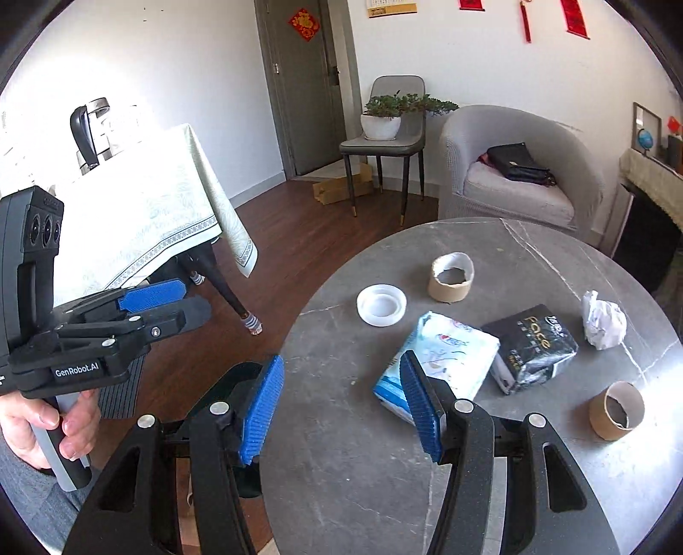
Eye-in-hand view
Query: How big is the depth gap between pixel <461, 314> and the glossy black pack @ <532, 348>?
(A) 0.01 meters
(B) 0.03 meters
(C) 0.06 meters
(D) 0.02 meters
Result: C
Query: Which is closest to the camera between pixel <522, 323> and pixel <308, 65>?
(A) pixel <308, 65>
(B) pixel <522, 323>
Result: B
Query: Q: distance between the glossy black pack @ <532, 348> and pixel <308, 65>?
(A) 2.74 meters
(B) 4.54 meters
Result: A
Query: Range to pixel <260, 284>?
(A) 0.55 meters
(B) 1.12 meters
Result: B
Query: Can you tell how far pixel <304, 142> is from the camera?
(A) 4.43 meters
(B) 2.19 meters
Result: B
